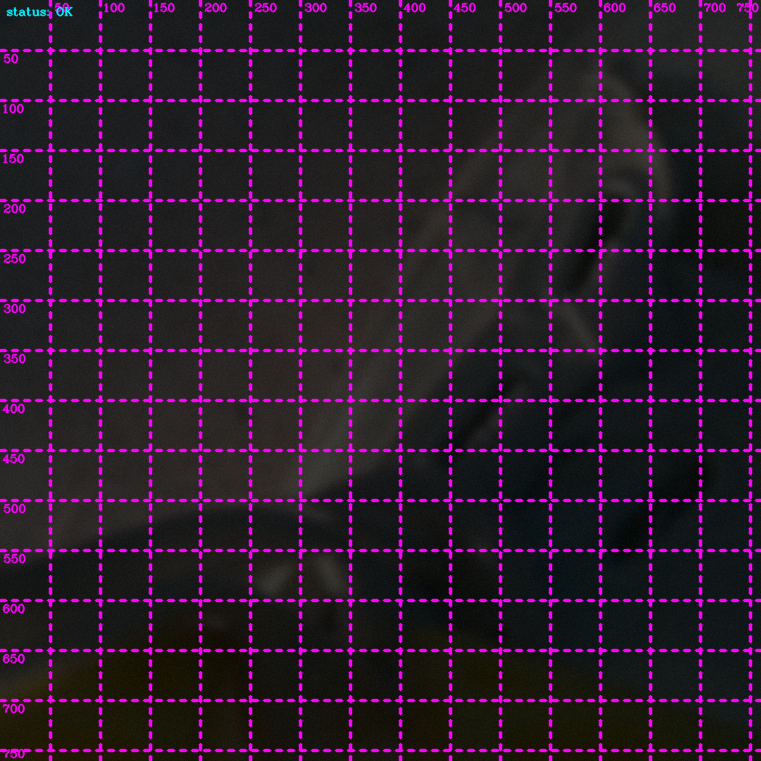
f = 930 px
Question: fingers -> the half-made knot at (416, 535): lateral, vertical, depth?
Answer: 12 millimeters to the right / 3 millimeters up / 18 millimeters forward

